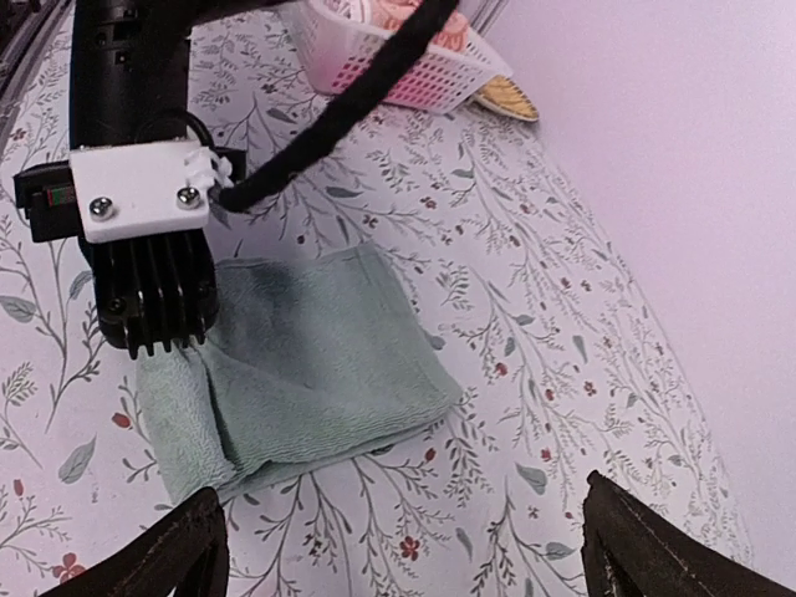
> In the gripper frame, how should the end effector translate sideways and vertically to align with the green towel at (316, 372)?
Left: 49 millimeters, down: 56 millimeters.
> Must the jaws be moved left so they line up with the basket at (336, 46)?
Yep.
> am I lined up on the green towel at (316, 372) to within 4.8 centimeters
Nope.
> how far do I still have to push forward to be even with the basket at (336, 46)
About 370 millimeters.
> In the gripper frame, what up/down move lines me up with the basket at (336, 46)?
Up: 153 millimeters.
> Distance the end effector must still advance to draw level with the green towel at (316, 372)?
About 138 millimeters.
